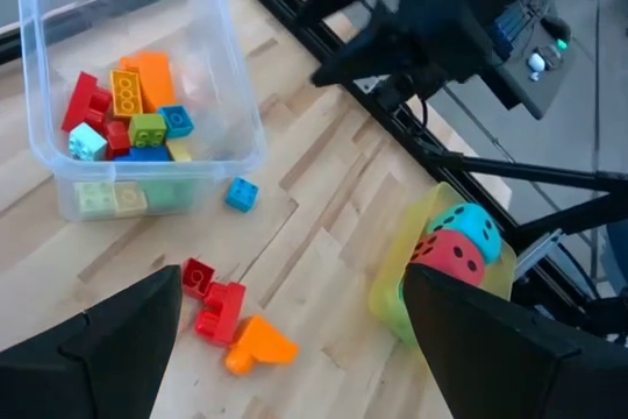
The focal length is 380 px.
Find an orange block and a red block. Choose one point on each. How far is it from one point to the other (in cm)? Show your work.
Orange block: at (263, 345), depth ≈ 39.5 cm
Red block: at (216, 321), depth ≈ 38.7 cm
Offset across the image ≈ 5.5 cm
Depth offset = 39.5 − 38.7 = 0.8 cm
Distance = √(offset across the image² + depth offset²) = √(5.5² + 0.8²) = 5.6 cm
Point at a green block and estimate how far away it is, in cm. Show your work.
Location: (147, 132)
Edges: (128, 130), (165, 130)
Apparent span = 165 − 128 = 37 px
Actual span ≈ 3.8 cm
Distance from the camera = focal length × actual span ÷ apparent span = 380 × 3.8 ÷ 37 = 39.0 cm
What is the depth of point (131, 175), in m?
0.275
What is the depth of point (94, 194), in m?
0.383
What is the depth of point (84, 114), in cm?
40.1
